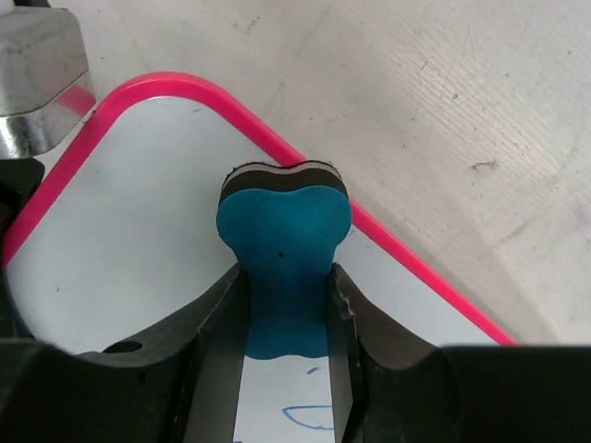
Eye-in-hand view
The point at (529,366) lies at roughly 0.032 meters from the camera.
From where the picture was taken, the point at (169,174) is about 0.131 meters away.
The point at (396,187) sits 0.249 meters from the camera.
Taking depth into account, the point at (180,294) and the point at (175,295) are 0.002 meters apart.
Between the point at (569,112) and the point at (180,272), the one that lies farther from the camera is the point at (569,112).
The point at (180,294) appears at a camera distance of 0.158 meters.
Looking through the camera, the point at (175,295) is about 0.158 meters away.
